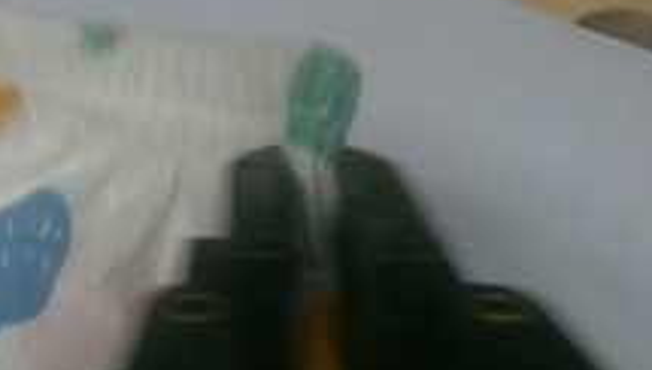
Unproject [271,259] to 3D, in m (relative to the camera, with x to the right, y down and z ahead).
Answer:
(-0.006, 0.008, 0.076)

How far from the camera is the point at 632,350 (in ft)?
0.60

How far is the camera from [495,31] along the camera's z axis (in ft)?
0.77

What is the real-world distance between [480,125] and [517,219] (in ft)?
0.11

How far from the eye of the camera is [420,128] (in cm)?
21.3

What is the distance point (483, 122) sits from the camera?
0.21 metres

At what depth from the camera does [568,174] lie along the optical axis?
8.20 inches

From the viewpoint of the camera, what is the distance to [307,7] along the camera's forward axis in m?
0.23

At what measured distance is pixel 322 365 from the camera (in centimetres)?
8.8

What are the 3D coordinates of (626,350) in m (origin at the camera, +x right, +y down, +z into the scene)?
(0.077, 0.043, 0.183)

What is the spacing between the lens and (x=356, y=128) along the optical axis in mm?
212

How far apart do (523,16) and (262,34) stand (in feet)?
0.30

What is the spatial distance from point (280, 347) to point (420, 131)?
146 millimetres

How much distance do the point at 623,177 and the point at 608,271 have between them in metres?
0.03

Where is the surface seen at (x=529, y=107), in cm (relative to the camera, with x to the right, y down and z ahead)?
(6.4, -2.5, 21.9)

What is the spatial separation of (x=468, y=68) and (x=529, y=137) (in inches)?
1.23

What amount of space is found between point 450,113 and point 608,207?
5.3cm

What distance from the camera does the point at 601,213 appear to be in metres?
0.20
